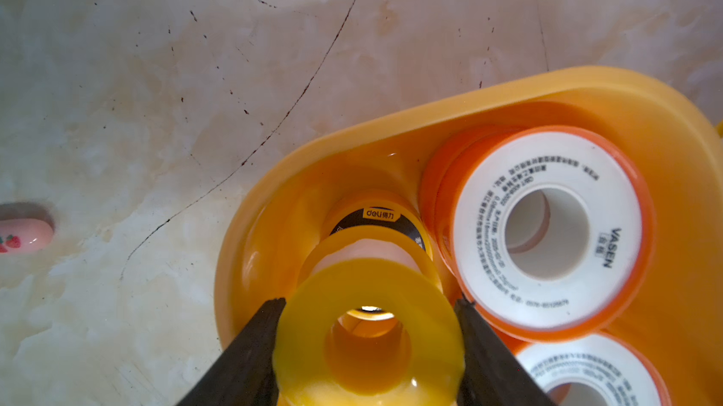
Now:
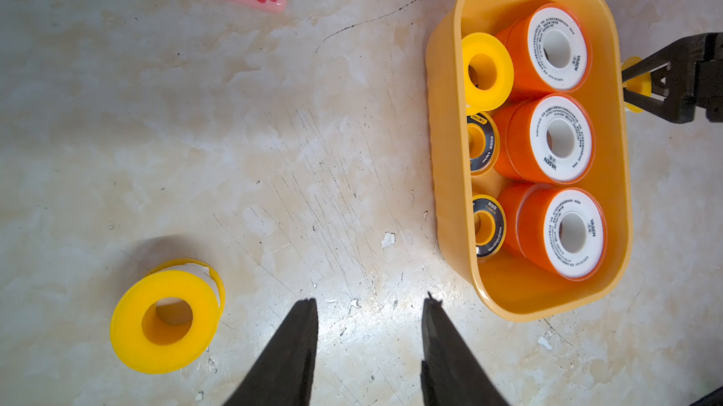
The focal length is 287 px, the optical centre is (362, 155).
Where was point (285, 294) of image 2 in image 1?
out of view
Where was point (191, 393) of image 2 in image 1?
out of view
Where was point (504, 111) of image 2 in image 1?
hidden
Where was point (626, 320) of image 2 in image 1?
out of view
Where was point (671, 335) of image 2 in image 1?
out of view
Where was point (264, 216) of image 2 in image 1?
out of view
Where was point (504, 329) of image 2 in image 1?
out of view
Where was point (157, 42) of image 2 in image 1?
out of view
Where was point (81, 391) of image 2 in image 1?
out of view
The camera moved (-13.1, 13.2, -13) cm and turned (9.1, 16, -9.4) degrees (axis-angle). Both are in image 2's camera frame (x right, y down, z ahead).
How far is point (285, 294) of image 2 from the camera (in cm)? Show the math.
Same point in image 1: out of view, so can't triangulate
Depth by eye ≈ 21.4 cm
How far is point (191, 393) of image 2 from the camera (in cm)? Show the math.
Same point in image 1: out of view, so can't triangulate
Depth by eye ≈ 19.5 cm
